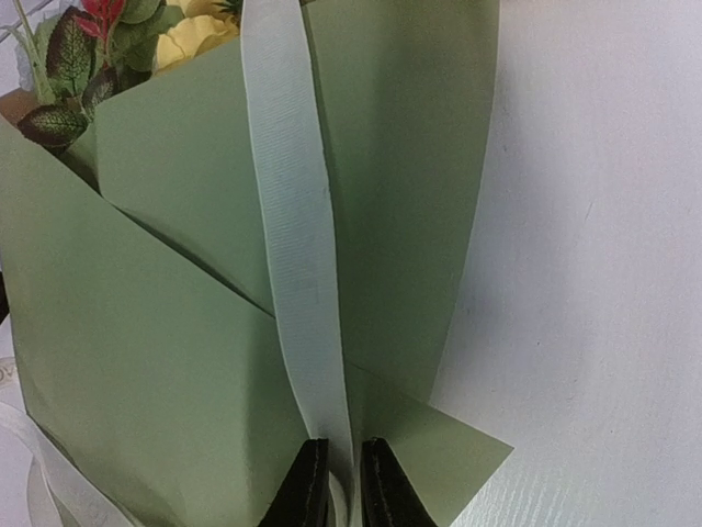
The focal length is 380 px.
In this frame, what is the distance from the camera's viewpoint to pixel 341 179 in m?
0.10

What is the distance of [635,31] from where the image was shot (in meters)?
0.11

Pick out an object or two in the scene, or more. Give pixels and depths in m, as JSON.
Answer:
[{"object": "paper", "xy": [166, 331], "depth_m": 0.105}]

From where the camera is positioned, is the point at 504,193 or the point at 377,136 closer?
the point at 377,136

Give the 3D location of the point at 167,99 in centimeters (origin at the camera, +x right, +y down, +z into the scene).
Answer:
(-5.5, -5.2, 10.3)

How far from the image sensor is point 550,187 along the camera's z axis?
0.12m

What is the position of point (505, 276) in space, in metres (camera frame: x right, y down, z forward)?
(0.056, 0.004, 0.122)

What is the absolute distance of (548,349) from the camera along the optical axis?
11.6 centimetres

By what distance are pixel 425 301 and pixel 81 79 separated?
0.527ft

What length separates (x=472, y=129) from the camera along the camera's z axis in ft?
0.36

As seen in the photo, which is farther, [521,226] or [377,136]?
[521,226]

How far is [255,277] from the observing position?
9.8 cm

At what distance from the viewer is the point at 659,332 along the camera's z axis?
103mm

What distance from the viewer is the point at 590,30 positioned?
0.374 feet

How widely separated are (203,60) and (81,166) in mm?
65

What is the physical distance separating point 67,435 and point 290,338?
0.445 feet

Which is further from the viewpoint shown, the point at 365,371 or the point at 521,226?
the point at 521,226

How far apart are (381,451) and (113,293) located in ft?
0.32
